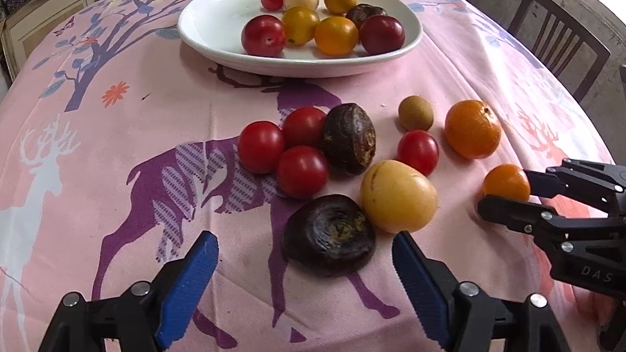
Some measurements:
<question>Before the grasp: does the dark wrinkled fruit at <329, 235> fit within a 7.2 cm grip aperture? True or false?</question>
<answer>True</answer>
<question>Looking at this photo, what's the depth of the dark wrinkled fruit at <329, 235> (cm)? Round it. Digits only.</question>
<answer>12</answer>
